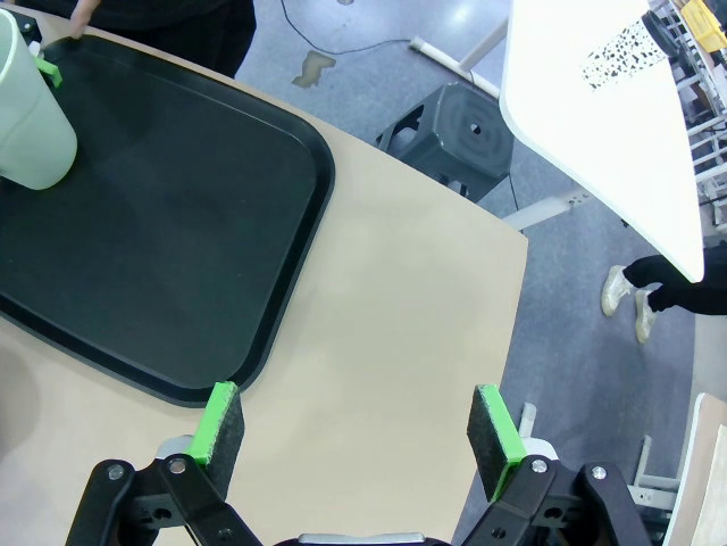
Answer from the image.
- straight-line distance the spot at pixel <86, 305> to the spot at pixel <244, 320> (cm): 13.3
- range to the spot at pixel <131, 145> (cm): 30.5
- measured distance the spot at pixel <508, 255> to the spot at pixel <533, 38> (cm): 40.5
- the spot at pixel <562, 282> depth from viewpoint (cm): 163.2
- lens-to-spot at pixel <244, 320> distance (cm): 32.1
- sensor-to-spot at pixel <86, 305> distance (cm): 27.4
